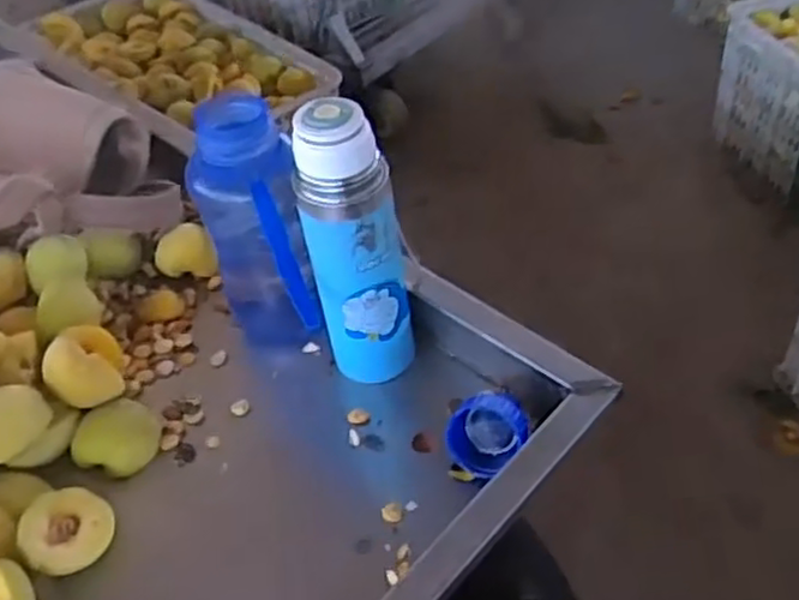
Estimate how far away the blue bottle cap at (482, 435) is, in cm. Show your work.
Edge pixels: (515, 399), (454, 465)
True size ≈ 6.7 cm
Size in pixels = sqrt((515 - 454)^2 + (465 - 399)^2) = 90 px
Focal length ≈ 810 px
Distance from the camera = focal length * true size / size in pixels = 810 * 6.7 / 90 = 60.3 cm
